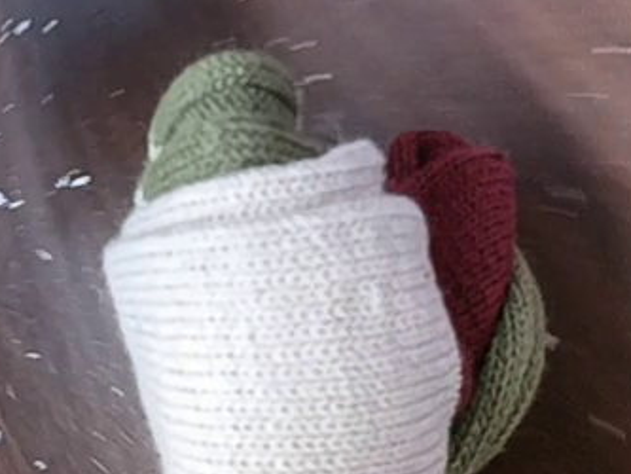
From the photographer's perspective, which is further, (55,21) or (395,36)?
(55,21)

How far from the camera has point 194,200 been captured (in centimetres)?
6.8

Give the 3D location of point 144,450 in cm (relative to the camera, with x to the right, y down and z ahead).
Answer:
(-4.2, 5.4, 15.2)

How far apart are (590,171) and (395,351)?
0.240ft

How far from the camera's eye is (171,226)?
6.9cm

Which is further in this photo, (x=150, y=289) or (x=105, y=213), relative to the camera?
(x=105, y=213)

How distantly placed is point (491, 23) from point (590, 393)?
7.9 centimetres

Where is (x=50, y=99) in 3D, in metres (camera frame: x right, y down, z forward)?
(-0.081, -0.041, 0.182)

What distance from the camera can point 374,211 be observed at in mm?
68

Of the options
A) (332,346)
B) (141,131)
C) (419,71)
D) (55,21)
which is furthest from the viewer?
(55,21)

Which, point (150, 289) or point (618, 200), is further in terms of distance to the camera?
point (618, 200)

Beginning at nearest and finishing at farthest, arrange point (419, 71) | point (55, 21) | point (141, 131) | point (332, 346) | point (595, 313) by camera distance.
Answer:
point (332, 346) < point (595, 313) < point (419, 71) < point (141, 131) < point (55, 21)

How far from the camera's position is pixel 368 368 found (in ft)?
0.211

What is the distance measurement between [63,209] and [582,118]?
0.449 feet

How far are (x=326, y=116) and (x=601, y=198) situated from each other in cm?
6.3

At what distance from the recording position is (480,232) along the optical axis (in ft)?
0.295

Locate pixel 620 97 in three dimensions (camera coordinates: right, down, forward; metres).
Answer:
(0.061, -0.026, 0.116)

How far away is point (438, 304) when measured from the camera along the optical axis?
0.236 feet

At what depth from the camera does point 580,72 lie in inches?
4.72

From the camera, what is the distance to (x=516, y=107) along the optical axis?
0.125 metres

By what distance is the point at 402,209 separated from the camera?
0.070 meters

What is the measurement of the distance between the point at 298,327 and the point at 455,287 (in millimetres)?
32
